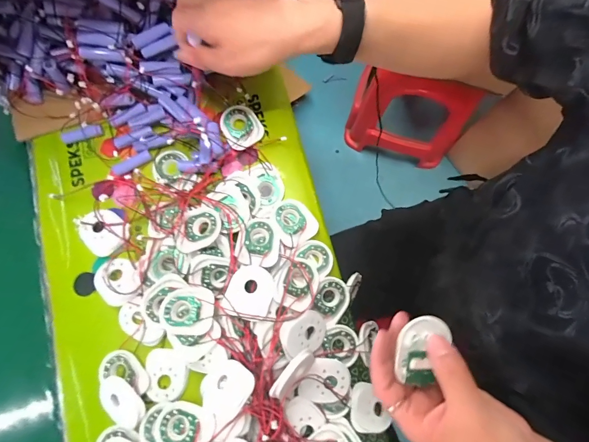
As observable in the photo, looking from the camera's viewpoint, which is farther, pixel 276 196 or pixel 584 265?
pixel 276 196

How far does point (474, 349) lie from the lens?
1.368ft

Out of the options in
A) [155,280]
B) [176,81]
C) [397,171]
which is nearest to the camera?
[155,280]

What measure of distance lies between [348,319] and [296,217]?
5.53 inches

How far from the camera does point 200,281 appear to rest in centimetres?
38.6

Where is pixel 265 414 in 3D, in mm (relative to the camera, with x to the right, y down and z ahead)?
(-29, 193, 333)

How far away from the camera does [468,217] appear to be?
47.9 centimetres

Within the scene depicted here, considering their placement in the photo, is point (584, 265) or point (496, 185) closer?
point (584, 265)

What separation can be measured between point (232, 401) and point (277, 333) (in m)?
0.078

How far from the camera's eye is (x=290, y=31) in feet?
1.000

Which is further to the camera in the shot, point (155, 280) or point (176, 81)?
point (176, 81)

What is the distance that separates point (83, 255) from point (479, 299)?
479 millimetres

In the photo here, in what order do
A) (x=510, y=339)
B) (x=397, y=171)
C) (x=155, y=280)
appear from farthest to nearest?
1. (x=397, y=171)
2. (x=155, y=280)
3. (x=510, y=339)

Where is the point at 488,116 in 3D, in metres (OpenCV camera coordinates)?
(0.578, -0.310, 0.992)

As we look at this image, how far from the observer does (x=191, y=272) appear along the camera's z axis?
386mm

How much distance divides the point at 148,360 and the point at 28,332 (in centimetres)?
54.5

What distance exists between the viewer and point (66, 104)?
44.5 cm

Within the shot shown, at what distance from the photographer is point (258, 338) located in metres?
0.357

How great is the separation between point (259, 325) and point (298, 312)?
0.145 ft

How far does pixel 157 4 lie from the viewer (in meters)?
0.404

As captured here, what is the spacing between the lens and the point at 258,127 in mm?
443

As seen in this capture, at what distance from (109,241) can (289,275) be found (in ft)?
0.735

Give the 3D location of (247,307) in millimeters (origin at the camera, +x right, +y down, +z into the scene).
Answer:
(-51, 93, 358)
